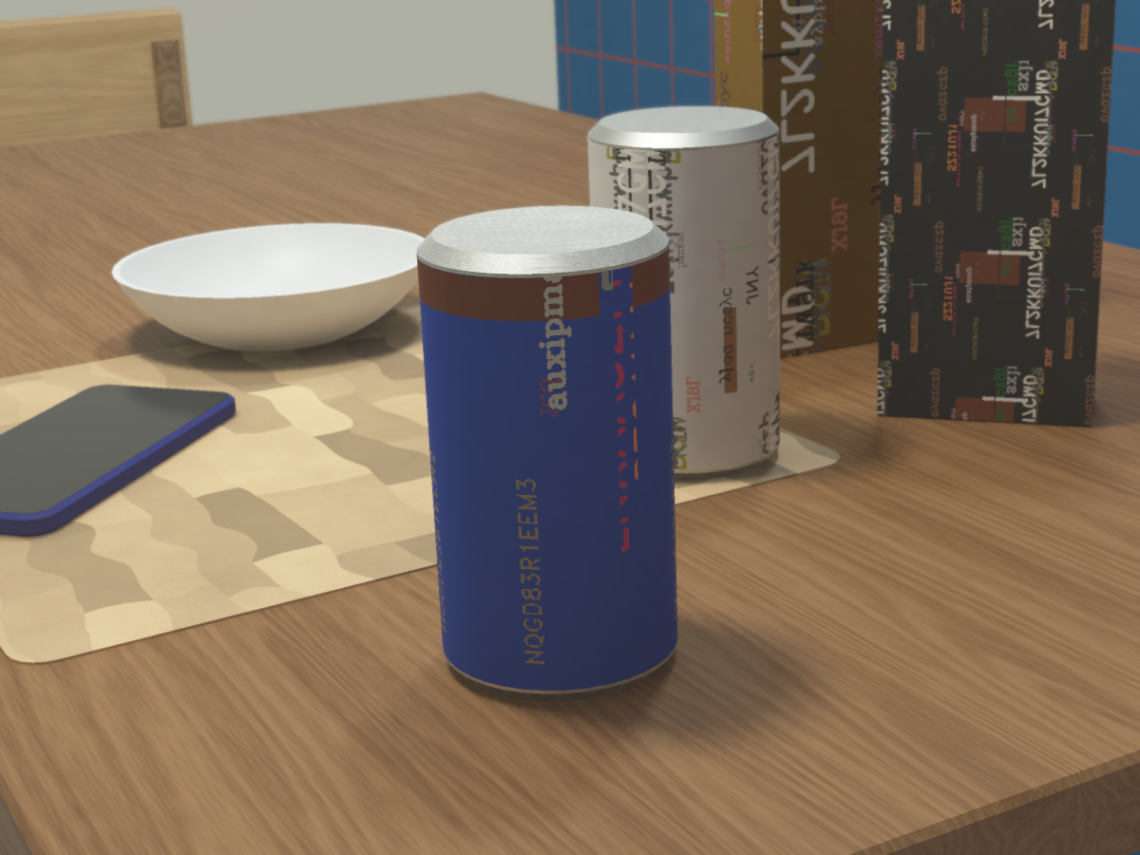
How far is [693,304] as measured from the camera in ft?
2.038

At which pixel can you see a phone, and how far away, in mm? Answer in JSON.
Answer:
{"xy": [96, 449], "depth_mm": 677}

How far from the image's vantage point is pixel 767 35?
0.739 m

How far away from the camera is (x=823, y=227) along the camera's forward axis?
2.543ft

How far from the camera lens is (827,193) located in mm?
772

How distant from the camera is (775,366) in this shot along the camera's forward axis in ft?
2.130

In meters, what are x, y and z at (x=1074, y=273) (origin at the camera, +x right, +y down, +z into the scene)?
(0.183, -0.056, 0.668)

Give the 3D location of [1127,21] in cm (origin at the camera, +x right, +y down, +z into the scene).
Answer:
(31.3, -22.8, 103.3)

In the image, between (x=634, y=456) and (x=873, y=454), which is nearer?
(x=634, y=456)

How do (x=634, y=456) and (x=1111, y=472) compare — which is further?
(x=1111, y=472)

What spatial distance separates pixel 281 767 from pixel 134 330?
0.451 meters

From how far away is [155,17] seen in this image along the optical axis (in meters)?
1.855

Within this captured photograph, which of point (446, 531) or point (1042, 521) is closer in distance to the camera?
point (446, 531)

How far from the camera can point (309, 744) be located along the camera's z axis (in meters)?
0.473

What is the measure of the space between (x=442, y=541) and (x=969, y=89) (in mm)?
286

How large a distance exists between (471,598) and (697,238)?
0.181 m

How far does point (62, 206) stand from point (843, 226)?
58.9 cm

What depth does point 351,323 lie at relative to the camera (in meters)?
0.812
